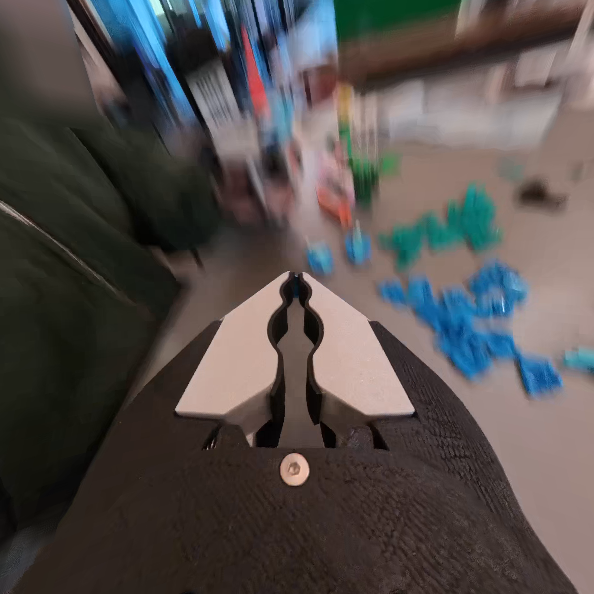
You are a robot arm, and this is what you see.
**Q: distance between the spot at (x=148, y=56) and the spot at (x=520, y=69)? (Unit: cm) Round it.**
418 cm

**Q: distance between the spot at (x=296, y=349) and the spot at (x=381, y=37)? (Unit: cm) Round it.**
76 cm

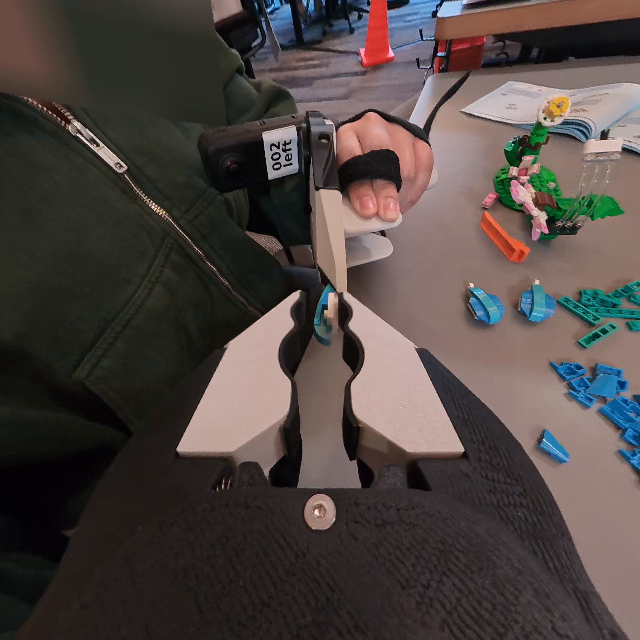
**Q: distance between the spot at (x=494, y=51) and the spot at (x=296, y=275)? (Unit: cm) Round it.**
246 cm

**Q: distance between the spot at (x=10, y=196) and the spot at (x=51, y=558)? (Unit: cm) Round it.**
23 cm

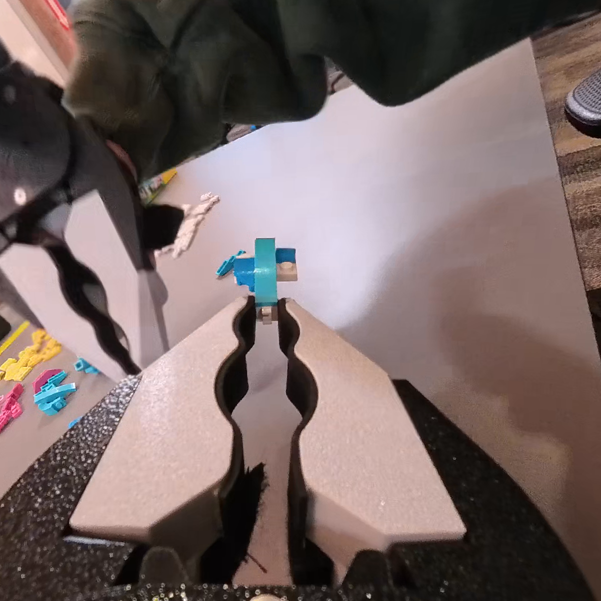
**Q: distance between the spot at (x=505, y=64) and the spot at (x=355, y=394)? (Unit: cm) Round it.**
45 cm

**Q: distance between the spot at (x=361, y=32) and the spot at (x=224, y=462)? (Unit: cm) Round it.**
23 cm

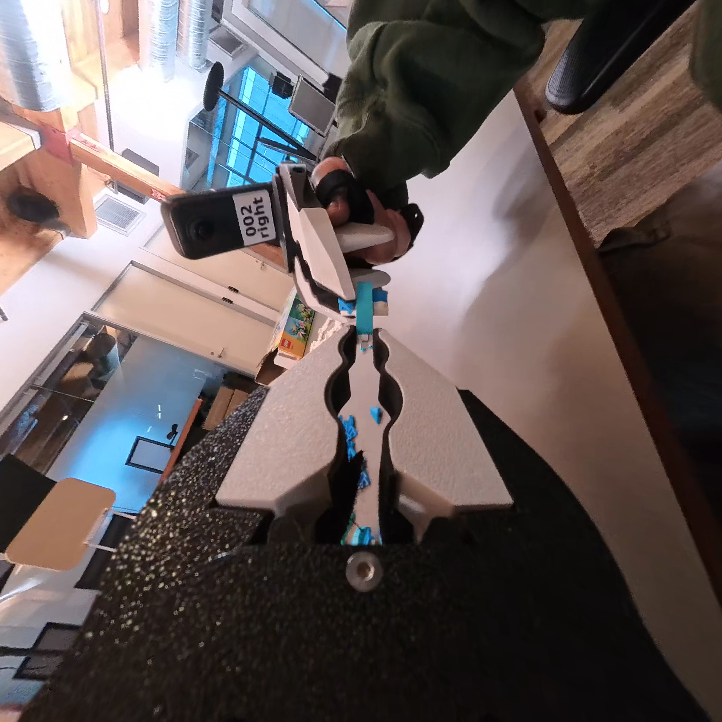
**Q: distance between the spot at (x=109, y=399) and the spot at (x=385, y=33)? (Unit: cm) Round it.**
435 cm

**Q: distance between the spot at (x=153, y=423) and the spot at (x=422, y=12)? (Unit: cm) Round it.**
426 cm

